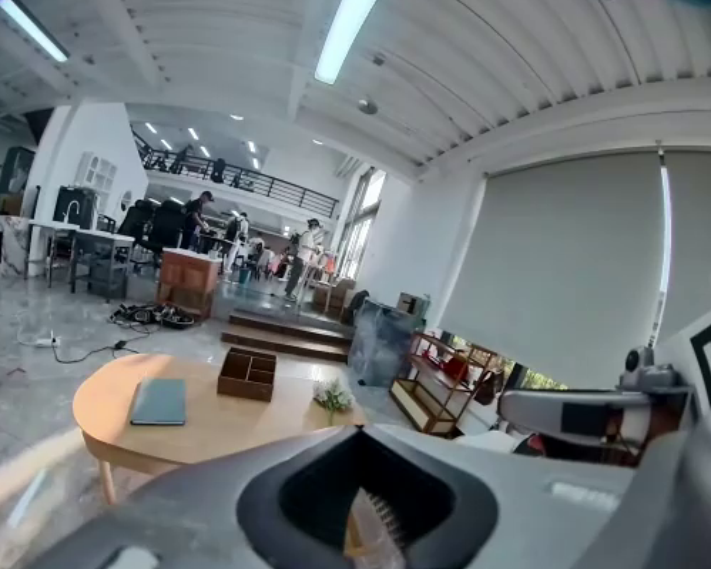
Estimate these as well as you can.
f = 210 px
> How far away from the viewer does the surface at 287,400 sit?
Approx. 69.8 centimeters
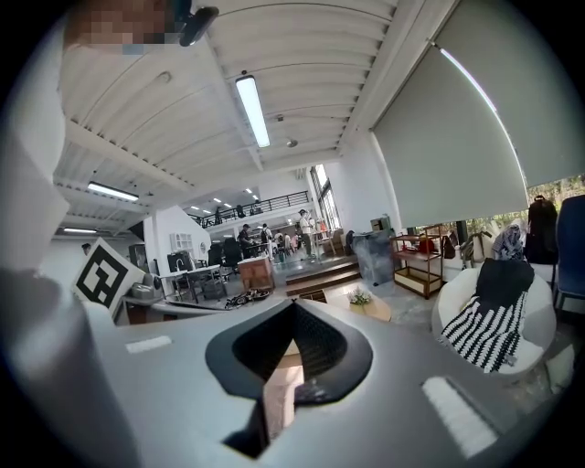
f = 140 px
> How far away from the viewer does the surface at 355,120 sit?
Approx. 188.4 centimeters
